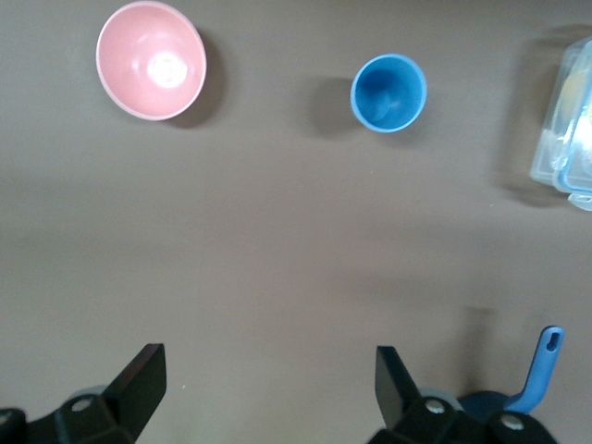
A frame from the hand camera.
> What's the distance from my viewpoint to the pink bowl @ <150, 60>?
48.6 cm
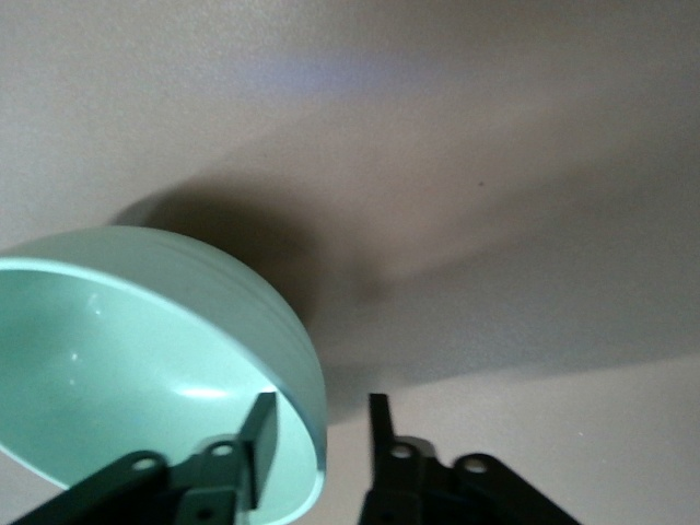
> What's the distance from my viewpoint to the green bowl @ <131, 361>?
18.7 cm
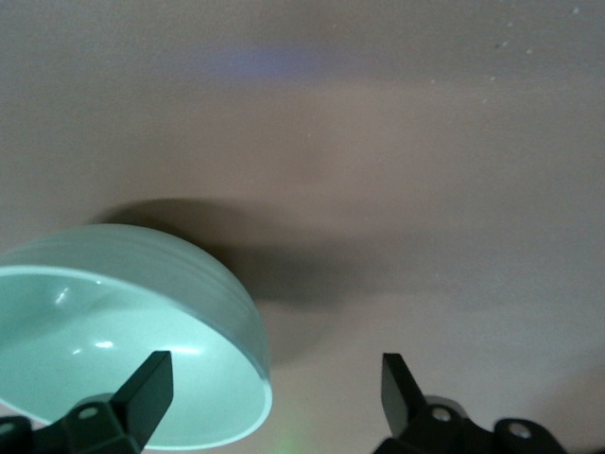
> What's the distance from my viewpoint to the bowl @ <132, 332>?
20.6 cm
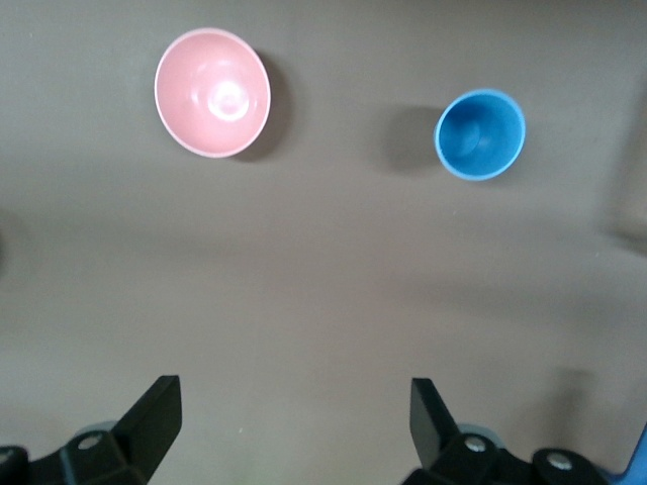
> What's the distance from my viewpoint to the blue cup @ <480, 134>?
46.9 cm
